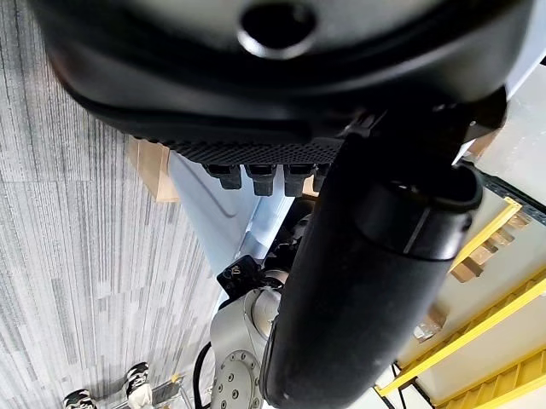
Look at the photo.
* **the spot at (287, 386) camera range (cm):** 8.6
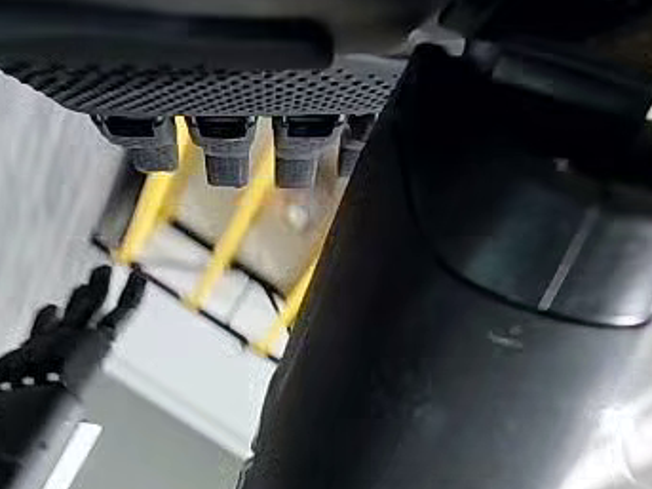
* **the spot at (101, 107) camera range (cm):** 10.7
